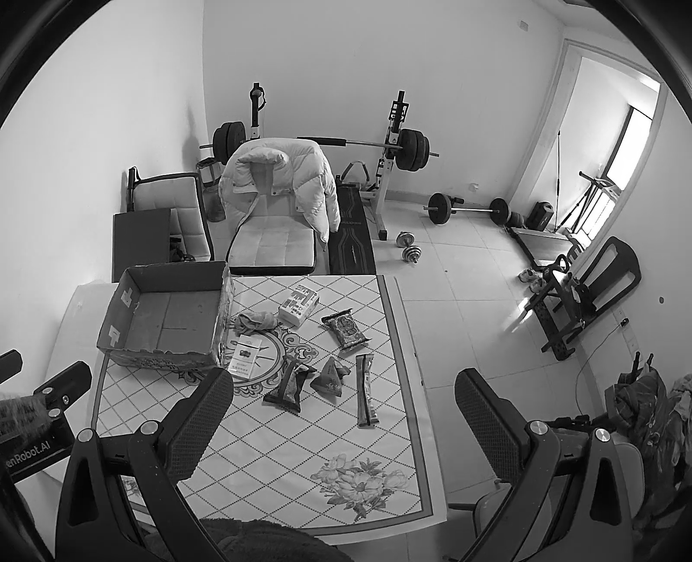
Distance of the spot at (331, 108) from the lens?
166.3 centimetres
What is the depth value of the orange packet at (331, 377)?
53.0 centimetres
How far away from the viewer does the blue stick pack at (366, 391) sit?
53.8 centimetres
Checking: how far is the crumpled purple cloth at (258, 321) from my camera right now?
60.7 centimetres
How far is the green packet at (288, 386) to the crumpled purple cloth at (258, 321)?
18.0 centimetres
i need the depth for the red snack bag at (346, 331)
62.9 centimetres
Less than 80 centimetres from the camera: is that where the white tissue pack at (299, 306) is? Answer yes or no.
yes
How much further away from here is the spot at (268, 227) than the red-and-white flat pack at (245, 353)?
74.7 centimetres
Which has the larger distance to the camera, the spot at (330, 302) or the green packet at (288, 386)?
the spot at (330, 302)
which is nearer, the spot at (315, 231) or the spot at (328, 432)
the spot at (328, 432)
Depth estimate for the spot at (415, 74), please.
143.7 centimetres
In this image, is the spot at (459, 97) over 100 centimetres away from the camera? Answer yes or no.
yes
